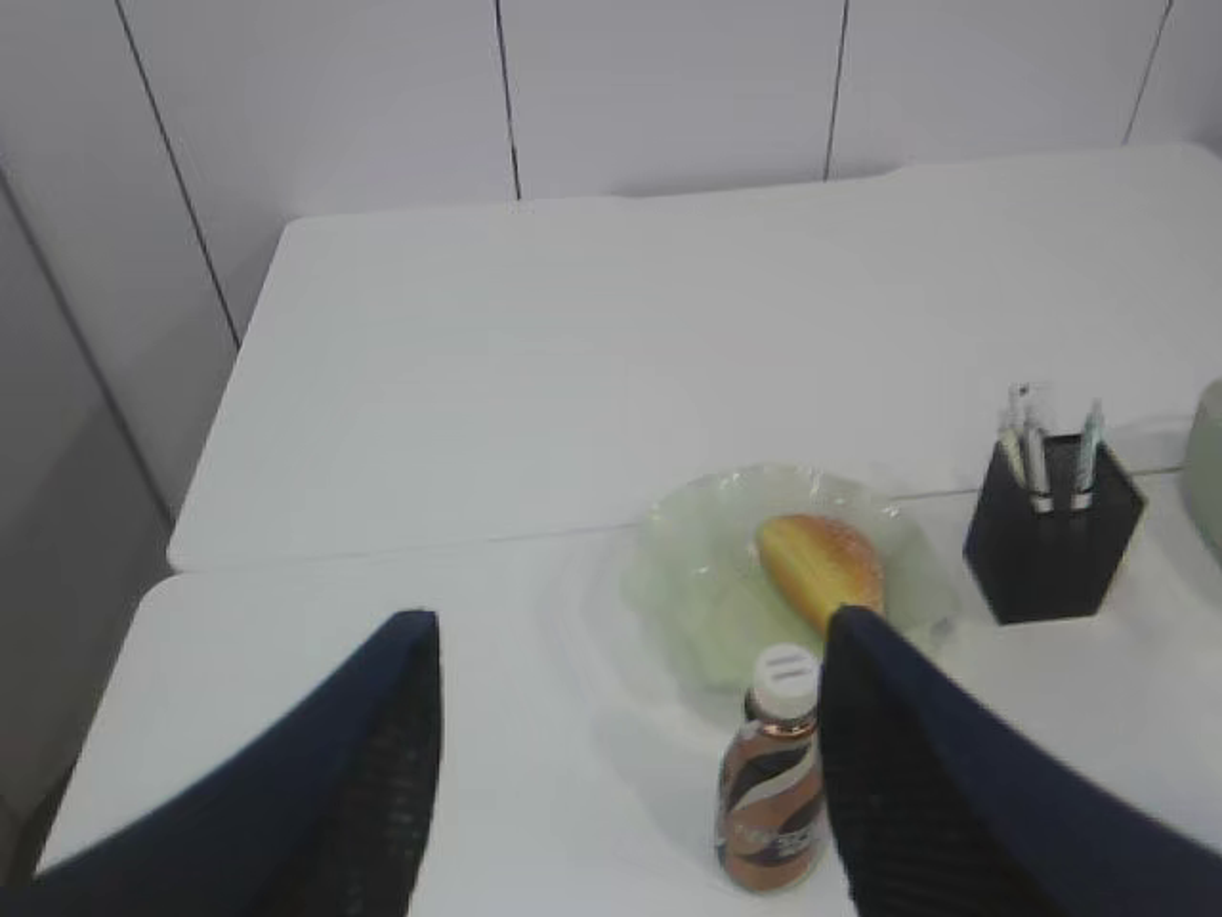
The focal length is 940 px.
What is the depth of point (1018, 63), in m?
1.129
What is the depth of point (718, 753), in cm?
58.8
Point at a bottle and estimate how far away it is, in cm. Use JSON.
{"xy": [774, 831], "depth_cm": 47.8}
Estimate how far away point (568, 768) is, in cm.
58.5
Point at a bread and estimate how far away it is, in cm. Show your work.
Position in the image: (821, 562)
Edge pixels: (775, 585), (872, 549)
Apparent size = √((872 - 775)² + (585 - 549)²) = 103 px
Real size ≈ 7.1 cm
Distance from the camera = focal length · real size / apparent size = 940 · 7.1 / 103 = 64.8 cm
